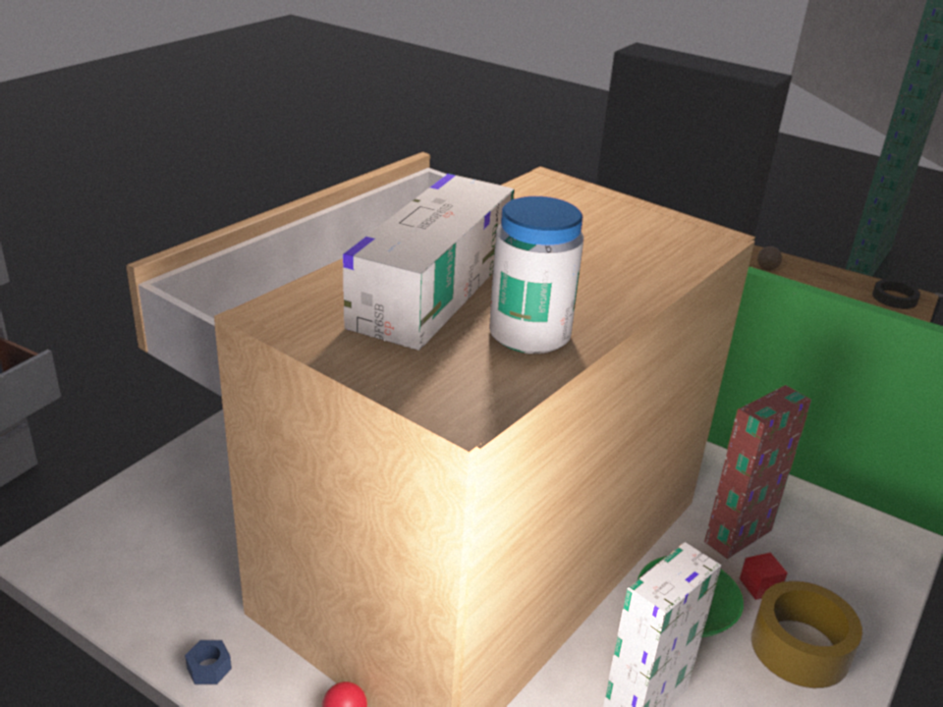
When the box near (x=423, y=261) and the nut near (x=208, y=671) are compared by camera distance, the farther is the nut.
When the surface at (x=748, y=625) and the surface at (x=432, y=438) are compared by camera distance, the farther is the surface at (x=748, y=625).
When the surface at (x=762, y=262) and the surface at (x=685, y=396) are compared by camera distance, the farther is the surface at (x=762, y=262).
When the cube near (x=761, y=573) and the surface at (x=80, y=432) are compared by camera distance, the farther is the surface at (x=80, y=432).
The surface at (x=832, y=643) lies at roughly 40.2in from the camera.
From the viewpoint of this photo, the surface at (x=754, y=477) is 41.8in away.
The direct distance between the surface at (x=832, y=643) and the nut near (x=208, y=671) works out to 25.6in.
